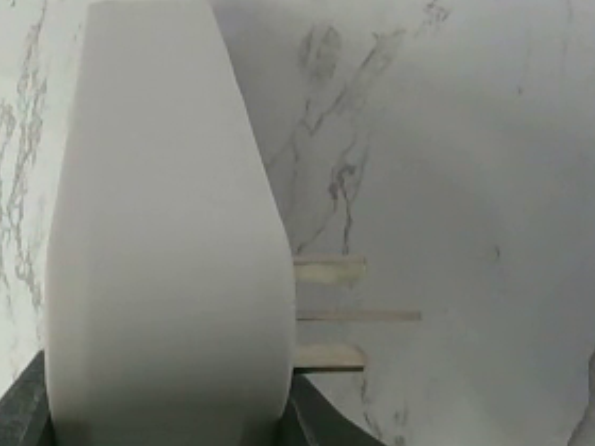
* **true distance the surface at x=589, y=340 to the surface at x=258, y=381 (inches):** 2.6
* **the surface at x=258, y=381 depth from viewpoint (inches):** 4.0
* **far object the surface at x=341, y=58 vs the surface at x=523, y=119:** surface at x=341, y=58
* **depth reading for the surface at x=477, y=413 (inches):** 6.1
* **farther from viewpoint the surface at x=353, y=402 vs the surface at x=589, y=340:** surface at x=353, y=402
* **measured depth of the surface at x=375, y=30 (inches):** 7.0
